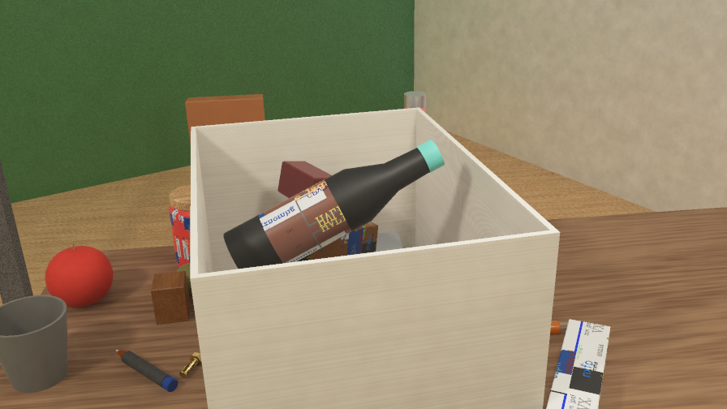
Compared to the cup at <36, 349>, how much farther from the lens is the block at <170, 297>, in millimeters?
Answer:
129 mm
Tell me the distance from the camera to the marker at <148, 370>. Report lengths in millimeters.
Answer:
760 mm
pixel <149, 254> vs the bolt at <191, 364>, which is further away
Answer:
pixel <149, 254>
Give the depth of pixel <192, 239> relative to the camera. Report lengths in millimeters.
Answer:
583 mm
What's the spatial distance between the block at <170, 297> and the bolt at <191, 364>, in millimeters?
Answer:
112 mm
Check whether pixel <588, 389> lies at a greater depth than pixel <355, 306>.
Answer:
yes
